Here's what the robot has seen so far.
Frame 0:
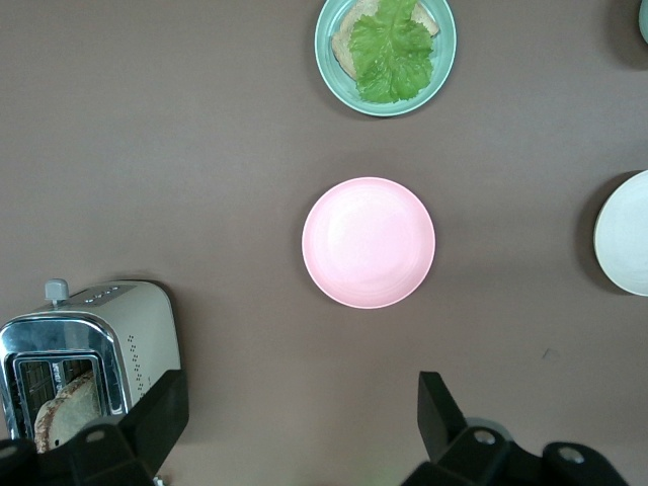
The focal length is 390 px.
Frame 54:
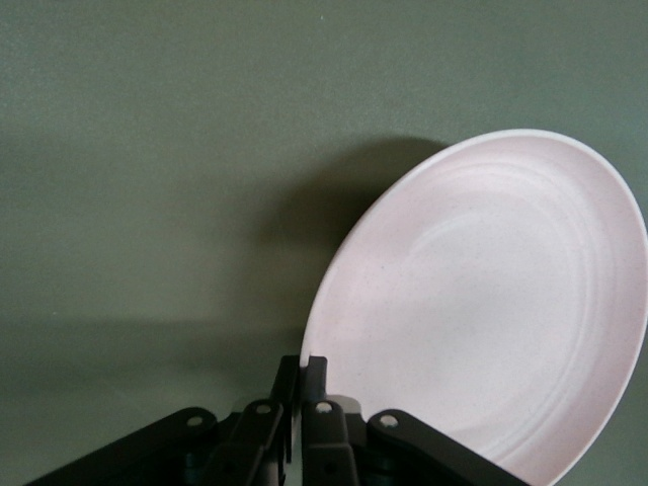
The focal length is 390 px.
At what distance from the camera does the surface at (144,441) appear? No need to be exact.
102 mm
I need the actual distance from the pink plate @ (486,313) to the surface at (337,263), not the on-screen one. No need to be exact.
96 mm
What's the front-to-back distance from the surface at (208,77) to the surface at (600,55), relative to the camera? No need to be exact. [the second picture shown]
56 mm
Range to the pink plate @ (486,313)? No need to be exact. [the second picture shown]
207 mm
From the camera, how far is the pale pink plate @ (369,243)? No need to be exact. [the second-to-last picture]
616 mm
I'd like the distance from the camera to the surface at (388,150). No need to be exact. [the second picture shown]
195 mm
